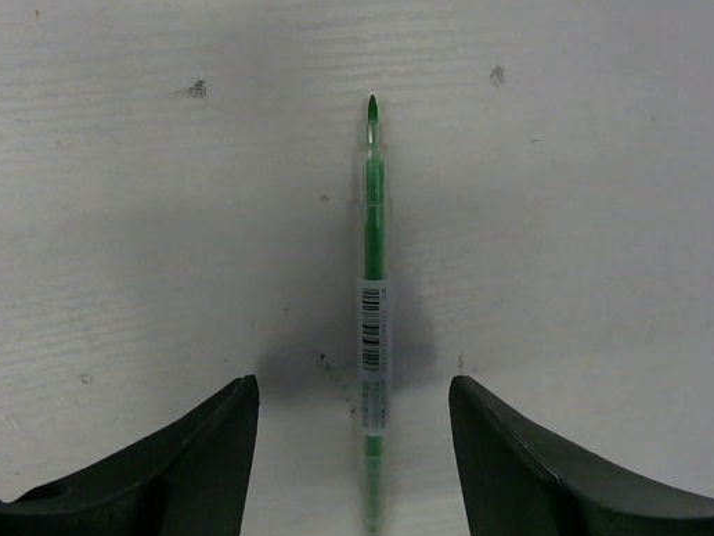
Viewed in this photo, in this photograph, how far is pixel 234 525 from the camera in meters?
0.117

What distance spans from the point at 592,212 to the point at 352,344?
80 millimetres

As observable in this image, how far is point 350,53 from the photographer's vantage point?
0.135m

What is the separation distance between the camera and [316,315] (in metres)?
0.154

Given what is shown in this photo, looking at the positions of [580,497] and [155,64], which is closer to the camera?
[580,497]

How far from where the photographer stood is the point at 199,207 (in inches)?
5.52

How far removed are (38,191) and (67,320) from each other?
34mm

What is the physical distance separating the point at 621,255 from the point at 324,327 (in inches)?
3.63

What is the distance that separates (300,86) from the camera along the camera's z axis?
0.136 m

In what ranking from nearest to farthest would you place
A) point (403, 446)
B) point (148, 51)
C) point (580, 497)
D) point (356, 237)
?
point (580, 497)
point (148, 51)
point (356, 237)
point (403, 446)

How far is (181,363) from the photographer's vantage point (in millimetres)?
152

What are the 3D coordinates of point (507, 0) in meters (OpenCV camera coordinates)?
(0.038, -0.067, 0.137)

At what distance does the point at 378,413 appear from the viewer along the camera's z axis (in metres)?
0.163

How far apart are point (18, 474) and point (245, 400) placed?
0.253 ft

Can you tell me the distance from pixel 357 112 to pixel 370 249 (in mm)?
36

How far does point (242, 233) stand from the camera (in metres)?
0.144

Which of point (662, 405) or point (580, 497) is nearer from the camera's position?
point (580, 497)

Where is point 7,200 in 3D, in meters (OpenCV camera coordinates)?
(-0.085, -0.017, 0.132)

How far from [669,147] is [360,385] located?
0.369ft

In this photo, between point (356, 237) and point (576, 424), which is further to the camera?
point (576, 424)

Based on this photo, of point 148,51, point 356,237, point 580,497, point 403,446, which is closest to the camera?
point 580,497

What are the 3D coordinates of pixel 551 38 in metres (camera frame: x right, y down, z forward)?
(0.050, -0.059, 0.142)

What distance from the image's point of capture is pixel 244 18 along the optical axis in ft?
0.424
